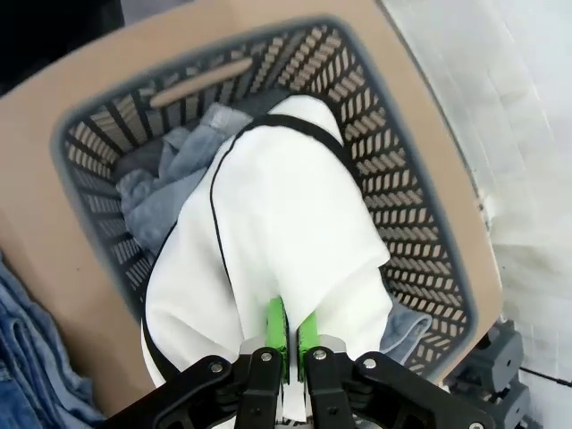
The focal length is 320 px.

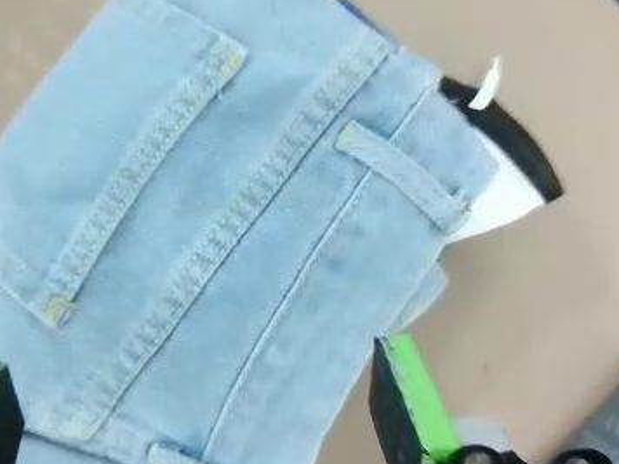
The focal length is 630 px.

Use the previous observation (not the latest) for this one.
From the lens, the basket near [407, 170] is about 24 centimetres away.
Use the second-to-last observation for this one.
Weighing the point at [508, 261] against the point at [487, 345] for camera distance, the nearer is the point at [487, 345].
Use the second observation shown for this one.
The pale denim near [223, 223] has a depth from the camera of 24 centimetres.
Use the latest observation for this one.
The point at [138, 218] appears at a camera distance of 24 centimetres.
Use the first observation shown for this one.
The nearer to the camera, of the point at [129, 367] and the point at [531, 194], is the point at [129, 367].
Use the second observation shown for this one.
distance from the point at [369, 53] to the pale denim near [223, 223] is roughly 8 centimetres
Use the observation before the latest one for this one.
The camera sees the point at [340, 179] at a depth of 16 centimetres.
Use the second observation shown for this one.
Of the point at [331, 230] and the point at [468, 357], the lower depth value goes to the point at [331, 230].
